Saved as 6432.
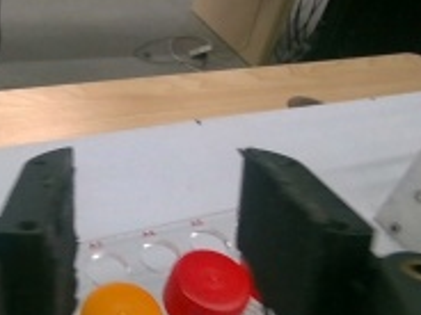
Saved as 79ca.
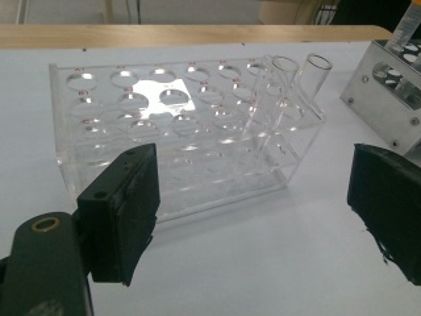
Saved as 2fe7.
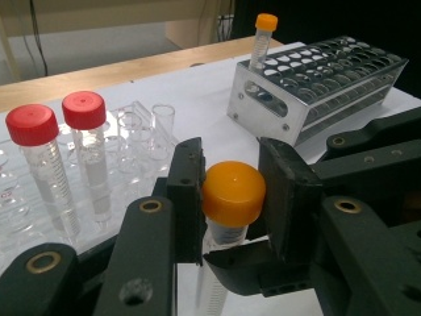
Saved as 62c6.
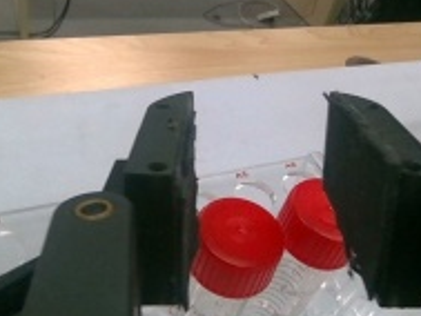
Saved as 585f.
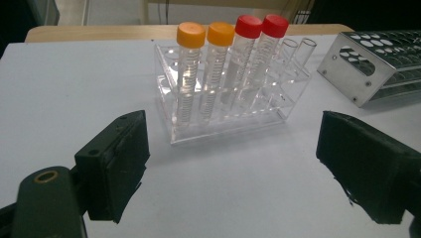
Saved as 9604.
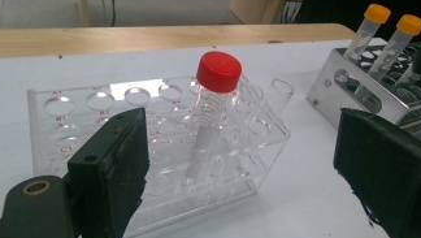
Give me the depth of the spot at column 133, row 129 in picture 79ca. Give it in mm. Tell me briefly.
Looks like 152 mm.
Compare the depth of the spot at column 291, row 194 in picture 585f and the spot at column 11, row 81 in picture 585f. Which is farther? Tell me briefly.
The spot at column 11, row 81 in picture 585f.
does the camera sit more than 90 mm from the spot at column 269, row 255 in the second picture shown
Yes
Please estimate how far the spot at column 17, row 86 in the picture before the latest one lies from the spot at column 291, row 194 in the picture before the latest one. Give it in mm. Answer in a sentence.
They're about 332 mm apart.
